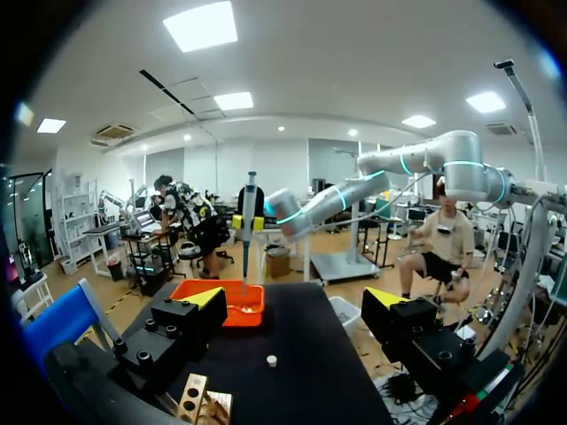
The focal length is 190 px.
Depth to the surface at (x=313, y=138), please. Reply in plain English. The surface at (x=313, y=138) lies at roughly 515.1 centimeters from the camera.
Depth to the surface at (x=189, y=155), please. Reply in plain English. The surface at (x=189, y=155) lies at roughly 476.5 centimeters from the camera.
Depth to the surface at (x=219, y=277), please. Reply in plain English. The surface at (x=219, y=277) lies at roughly 229.2 centimeters from the camera.
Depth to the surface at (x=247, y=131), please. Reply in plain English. The surface at (x=247, y=131) lies at roughly 417.2 centimeters from the camera.
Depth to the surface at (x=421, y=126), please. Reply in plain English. The surface at (x=421, y=126) lies at roughly 310.2 centimeters from the camera.
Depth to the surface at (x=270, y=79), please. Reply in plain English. The surface at (x=270, y=79) lies at roughly 201.4 centimeters from the camera.
